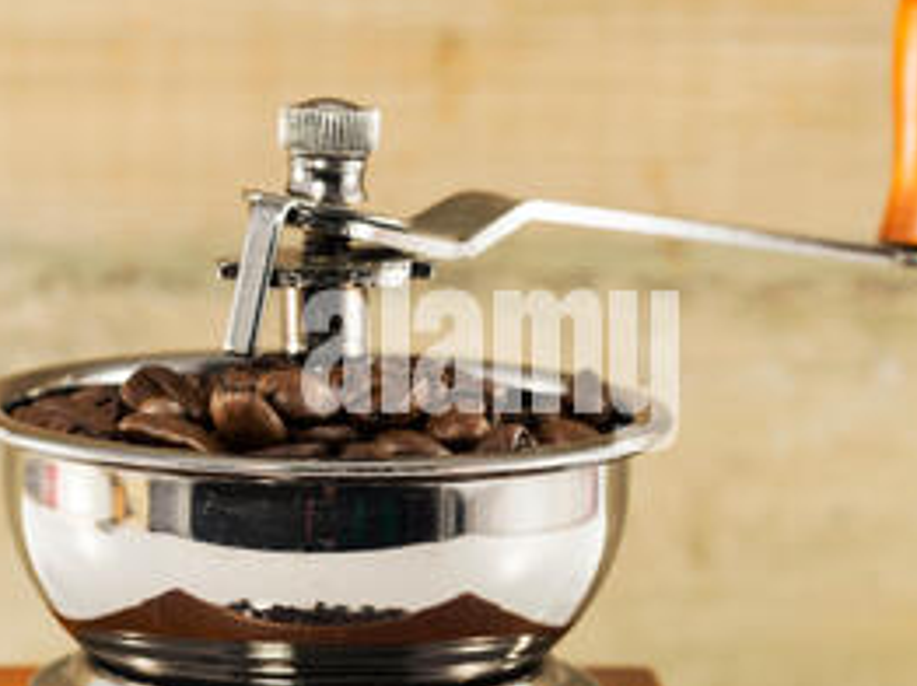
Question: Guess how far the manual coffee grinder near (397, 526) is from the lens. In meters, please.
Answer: 0.47 m

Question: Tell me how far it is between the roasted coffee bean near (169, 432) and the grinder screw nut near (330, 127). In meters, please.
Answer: 0.05 m

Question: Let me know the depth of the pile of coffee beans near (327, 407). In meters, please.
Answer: 0.48 m

